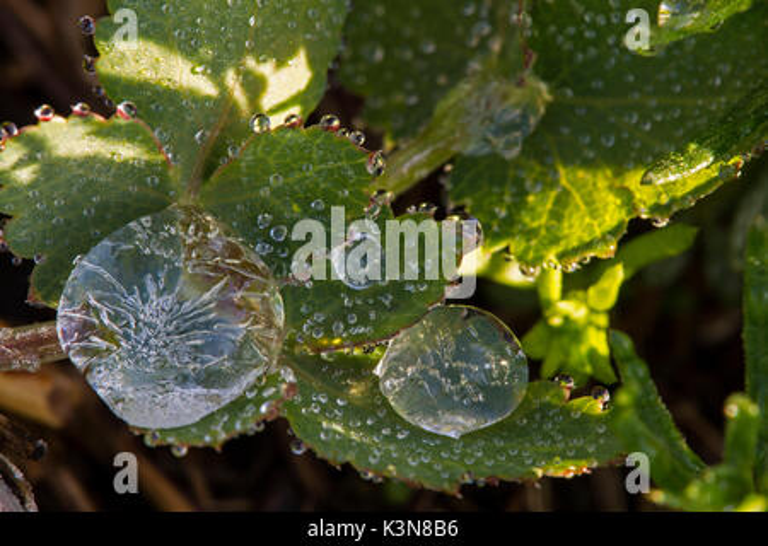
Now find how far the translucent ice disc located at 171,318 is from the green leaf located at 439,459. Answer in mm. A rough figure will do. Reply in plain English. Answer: Measured point to point, the green leaf located at 439,459 and the translucent ice disc located at 171,318 are 10mm apart.
